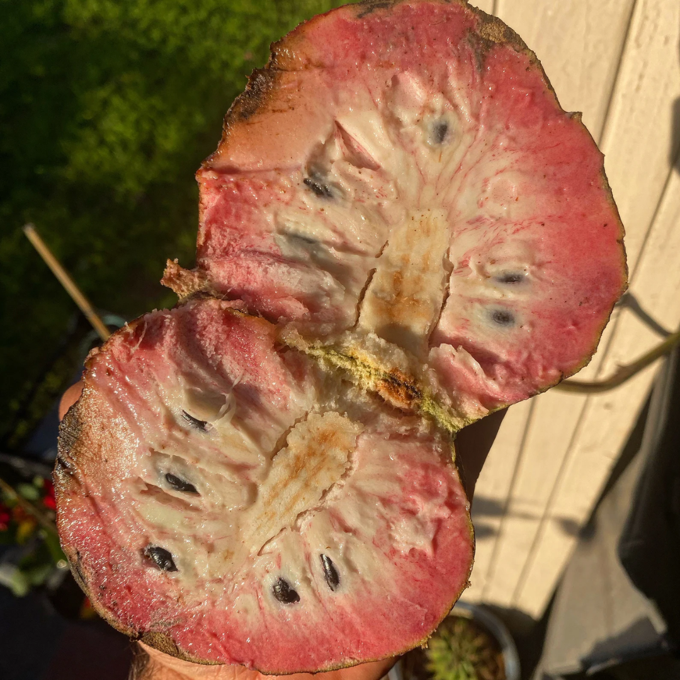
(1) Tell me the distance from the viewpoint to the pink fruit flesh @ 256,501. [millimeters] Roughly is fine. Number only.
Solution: 211
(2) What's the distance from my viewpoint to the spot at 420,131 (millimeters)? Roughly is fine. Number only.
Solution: 203
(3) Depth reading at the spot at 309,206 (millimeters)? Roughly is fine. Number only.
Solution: 208
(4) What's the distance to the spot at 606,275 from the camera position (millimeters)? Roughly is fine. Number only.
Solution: 201
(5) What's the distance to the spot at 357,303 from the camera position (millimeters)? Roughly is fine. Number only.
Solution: 212
